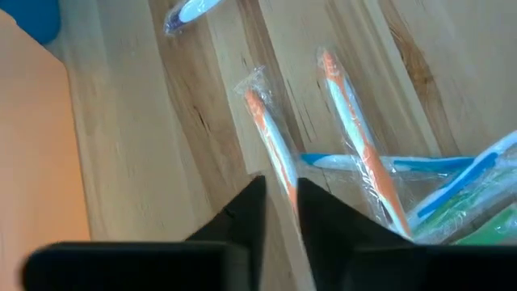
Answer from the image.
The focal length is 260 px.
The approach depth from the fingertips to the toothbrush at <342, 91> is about 9.6 cm.
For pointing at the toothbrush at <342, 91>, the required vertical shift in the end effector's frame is up.
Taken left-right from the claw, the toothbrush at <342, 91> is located 4.9 cm right.
